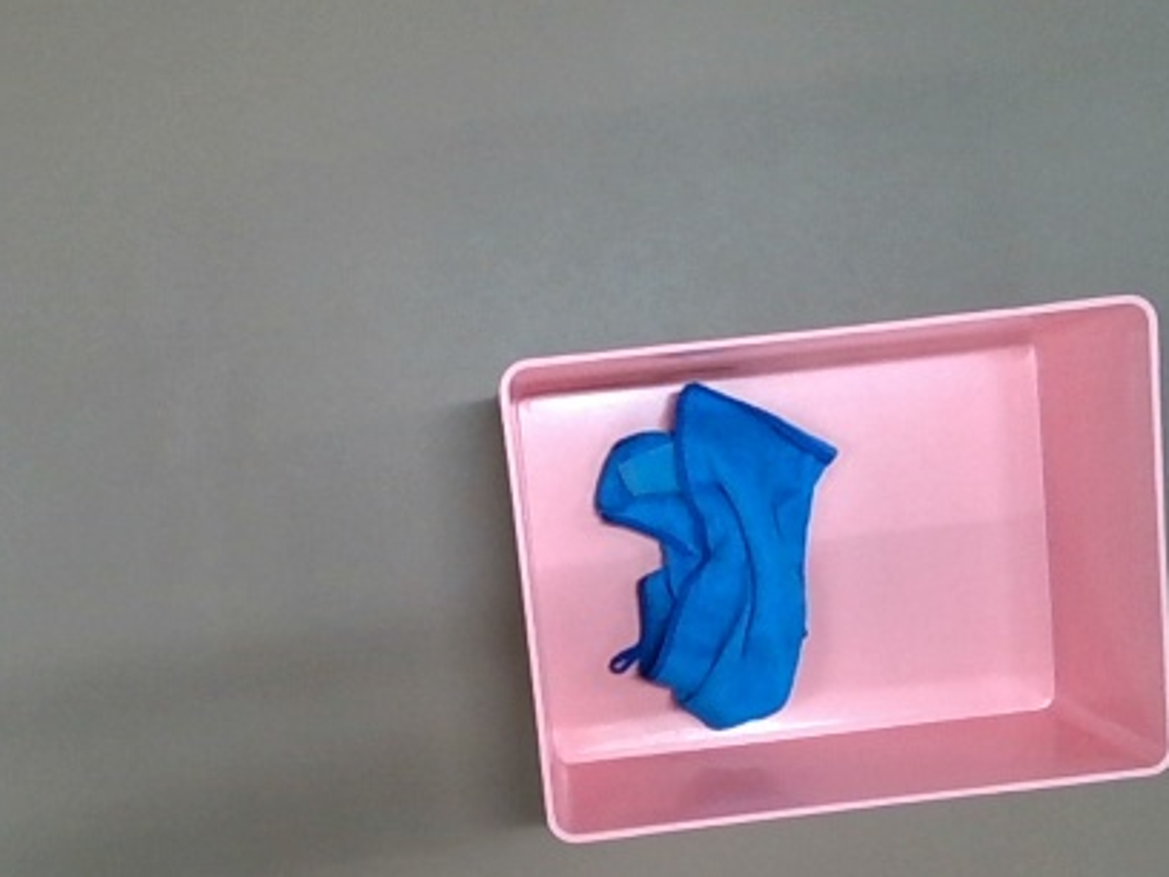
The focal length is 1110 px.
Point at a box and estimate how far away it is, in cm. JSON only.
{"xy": [987, 649], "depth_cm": 65.1}
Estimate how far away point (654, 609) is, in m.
0.64
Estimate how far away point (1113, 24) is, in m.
0.61
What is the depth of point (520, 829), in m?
0.67
